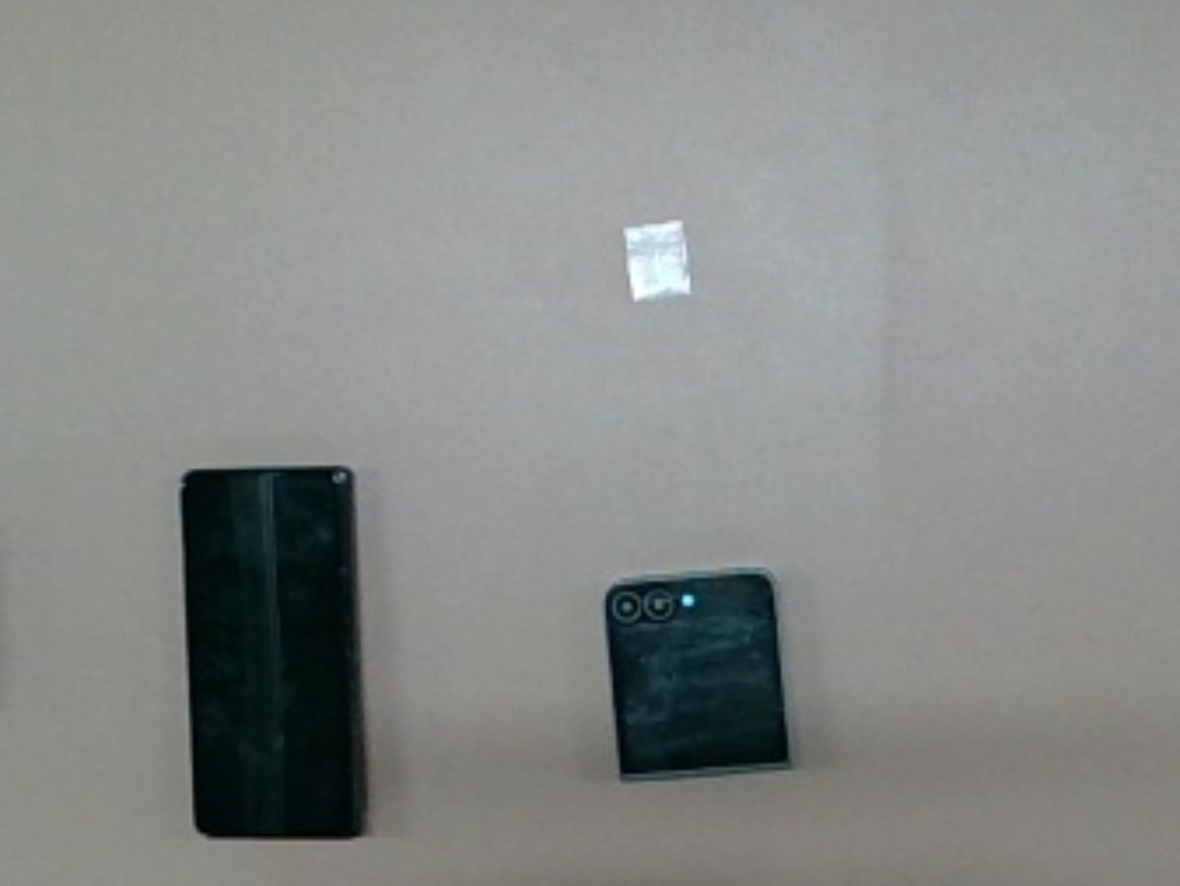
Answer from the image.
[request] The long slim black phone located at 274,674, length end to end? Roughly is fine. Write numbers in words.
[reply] Six inches.
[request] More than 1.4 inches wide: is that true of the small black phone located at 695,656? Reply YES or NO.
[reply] YES.
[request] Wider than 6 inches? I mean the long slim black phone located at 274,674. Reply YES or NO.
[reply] NO.
